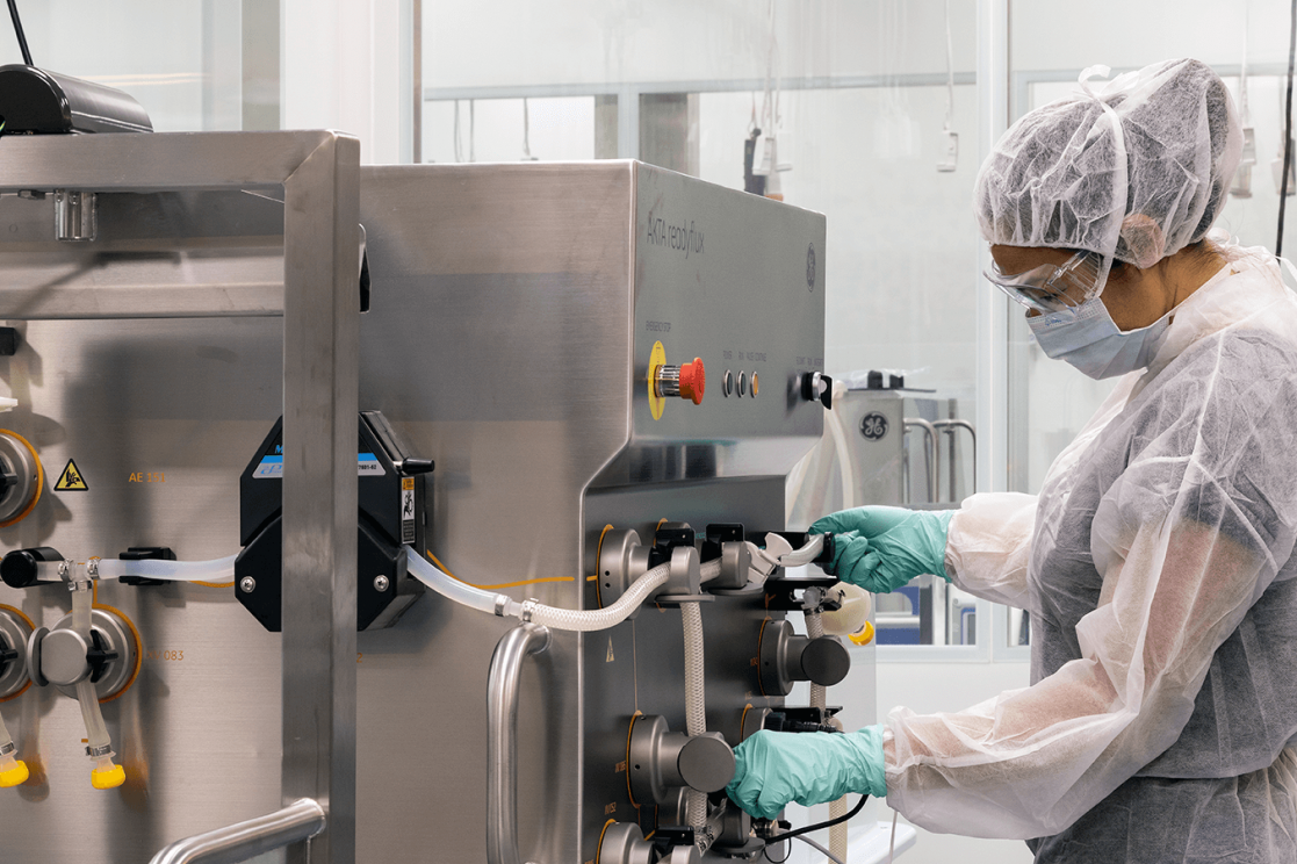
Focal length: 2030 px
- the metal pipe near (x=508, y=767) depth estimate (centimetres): 145.8
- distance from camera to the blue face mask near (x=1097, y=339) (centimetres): 184.4
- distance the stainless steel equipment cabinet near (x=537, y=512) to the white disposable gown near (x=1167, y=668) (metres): 0.561
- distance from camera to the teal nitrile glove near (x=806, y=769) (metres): 1.752
